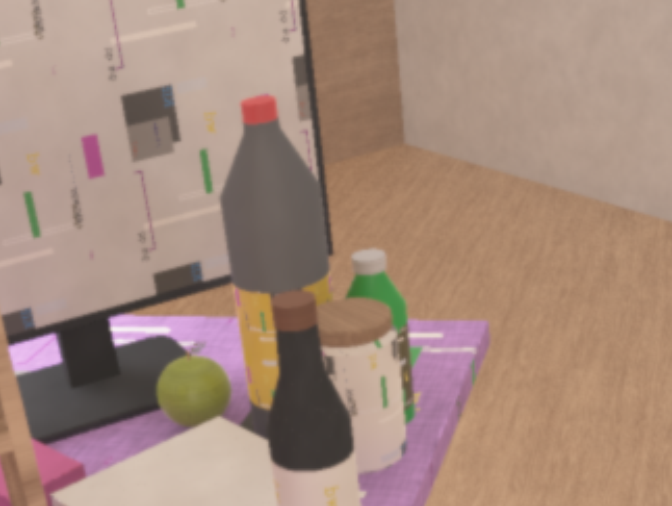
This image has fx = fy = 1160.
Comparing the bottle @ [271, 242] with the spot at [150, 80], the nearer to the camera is the bottle @ [271, 242].
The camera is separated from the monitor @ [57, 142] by 1119 millimeters.
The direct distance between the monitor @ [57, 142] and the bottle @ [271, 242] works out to 273 millimeters.
